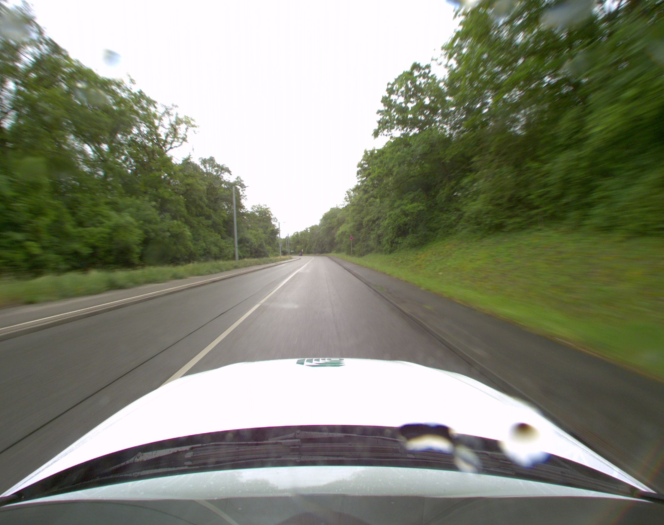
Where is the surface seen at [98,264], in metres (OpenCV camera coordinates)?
(-13.40, 0.11, 15.93)

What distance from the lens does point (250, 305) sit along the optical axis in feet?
26.9

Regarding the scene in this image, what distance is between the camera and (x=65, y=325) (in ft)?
19.8

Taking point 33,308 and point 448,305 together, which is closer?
point 448,305

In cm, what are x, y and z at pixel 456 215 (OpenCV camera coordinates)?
(858, -324, 2061)

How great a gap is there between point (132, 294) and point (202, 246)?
21531 millimetres

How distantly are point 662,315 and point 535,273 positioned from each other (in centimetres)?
394

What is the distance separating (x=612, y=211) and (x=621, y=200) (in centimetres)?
38

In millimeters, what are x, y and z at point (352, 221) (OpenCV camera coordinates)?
(3306, -6989, 50168)

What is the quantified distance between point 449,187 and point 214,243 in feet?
92.1

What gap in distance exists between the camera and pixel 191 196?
33.4 metres

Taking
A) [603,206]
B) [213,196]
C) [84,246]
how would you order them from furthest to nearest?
1. [213,196]
2. [84,246]
3. [603,206]

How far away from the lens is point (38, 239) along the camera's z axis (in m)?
12.7

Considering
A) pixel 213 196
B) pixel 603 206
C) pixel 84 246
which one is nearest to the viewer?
pixel 603 206

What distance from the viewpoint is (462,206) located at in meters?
19.1

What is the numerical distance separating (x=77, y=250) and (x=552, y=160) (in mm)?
21690

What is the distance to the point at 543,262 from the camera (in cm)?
913

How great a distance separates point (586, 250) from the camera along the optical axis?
844 centimetres

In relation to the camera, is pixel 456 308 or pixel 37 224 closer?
pixel 456 308

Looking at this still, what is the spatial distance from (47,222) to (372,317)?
14.7 m

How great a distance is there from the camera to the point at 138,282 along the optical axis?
13.0m

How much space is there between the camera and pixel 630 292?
607 cm

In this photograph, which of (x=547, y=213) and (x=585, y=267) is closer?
(x=585, y=267)
